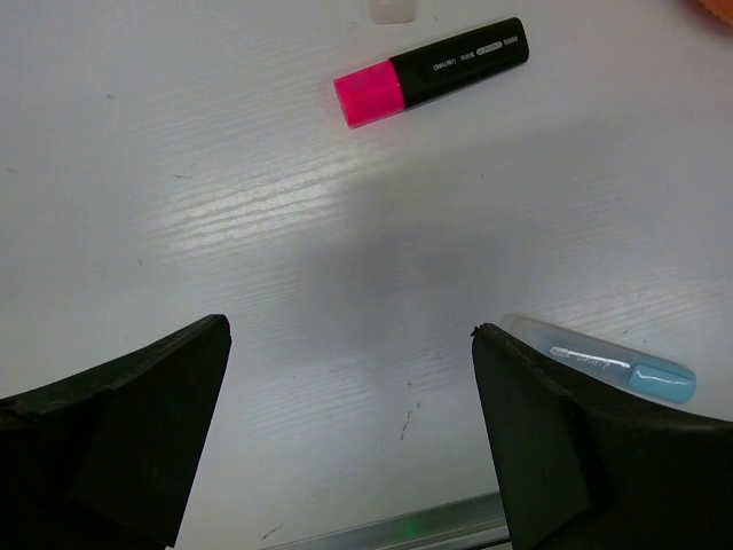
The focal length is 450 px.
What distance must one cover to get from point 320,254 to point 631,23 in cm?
21.6

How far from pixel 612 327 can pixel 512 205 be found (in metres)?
0.100

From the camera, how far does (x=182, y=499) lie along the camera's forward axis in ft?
0.381

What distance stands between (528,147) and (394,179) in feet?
0.259

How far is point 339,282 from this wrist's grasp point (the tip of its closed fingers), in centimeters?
12.0

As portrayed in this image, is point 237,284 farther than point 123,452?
Yes

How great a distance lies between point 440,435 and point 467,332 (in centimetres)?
7.0

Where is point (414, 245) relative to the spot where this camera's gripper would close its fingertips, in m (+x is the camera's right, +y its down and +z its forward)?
(0.034, -0.036, 0.115)

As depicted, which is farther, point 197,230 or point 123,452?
point 197,230

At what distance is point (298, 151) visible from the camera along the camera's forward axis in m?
0.254

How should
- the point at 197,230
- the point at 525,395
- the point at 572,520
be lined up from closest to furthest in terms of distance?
the point at 572,520
the point at 525,395
the point at 197,230

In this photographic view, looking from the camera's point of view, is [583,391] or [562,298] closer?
[583,391]

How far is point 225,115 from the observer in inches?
9.83

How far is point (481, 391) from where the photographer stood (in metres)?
0.139

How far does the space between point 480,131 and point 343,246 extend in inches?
4.02

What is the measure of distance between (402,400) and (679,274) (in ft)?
0.611

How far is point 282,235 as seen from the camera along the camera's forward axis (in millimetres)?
262

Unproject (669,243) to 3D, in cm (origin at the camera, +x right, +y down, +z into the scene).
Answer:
(18.2, -2.1, 26.8)

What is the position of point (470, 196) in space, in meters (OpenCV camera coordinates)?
(0.060, -0.048, 0.261)

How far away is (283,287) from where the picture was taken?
0.877ft

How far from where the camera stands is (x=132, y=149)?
0.252 metres

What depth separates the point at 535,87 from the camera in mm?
251

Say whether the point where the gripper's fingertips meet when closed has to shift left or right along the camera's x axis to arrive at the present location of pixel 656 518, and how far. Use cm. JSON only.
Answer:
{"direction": "right", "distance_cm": 4.5}

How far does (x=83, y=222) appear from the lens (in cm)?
25.8

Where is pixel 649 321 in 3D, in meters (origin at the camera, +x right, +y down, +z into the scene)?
(0.176, 0.026, 0.276)

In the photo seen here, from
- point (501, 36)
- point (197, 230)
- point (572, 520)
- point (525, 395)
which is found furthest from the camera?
point (197, 230)

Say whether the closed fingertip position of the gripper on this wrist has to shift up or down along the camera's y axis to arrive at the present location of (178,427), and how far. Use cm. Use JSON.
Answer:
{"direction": "down", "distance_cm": 2.1}
